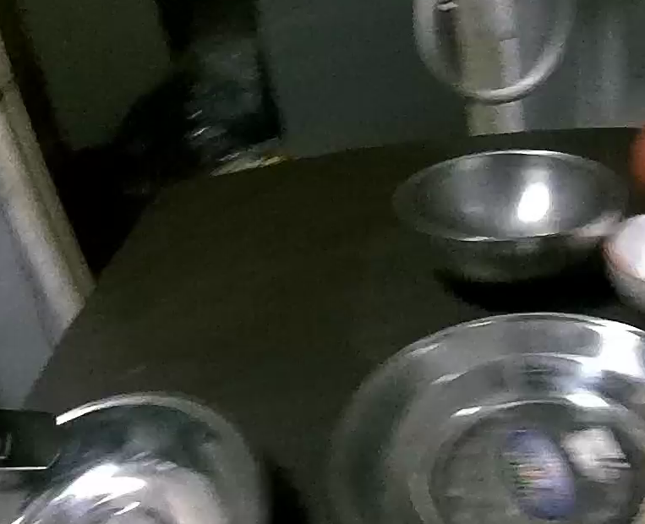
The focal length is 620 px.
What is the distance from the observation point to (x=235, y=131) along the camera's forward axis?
1770 mm

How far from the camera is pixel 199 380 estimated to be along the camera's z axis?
0.347 m

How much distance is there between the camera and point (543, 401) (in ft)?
0.874

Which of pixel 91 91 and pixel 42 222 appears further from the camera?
pixel 91 91

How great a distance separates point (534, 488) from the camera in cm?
23.0

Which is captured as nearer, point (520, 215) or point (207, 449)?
point (207, 449)

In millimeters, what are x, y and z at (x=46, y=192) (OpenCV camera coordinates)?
(-462, -134, 990)

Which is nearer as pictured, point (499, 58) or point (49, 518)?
point (49, 518)

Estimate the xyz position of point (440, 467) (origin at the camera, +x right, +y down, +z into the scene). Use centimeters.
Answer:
(4.9, 8.5, 25.0)

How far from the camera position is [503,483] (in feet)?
0.773

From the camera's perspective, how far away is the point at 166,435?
274 millimetres

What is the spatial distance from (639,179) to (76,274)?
0.915 m

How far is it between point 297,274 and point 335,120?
33.38 inches

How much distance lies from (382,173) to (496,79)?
0.354 m

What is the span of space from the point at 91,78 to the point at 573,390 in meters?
1.847

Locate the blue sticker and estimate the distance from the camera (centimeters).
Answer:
(542, 474), 23.5 centimeters

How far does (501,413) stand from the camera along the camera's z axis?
0.267 m

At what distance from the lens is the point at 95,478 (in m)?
0.277
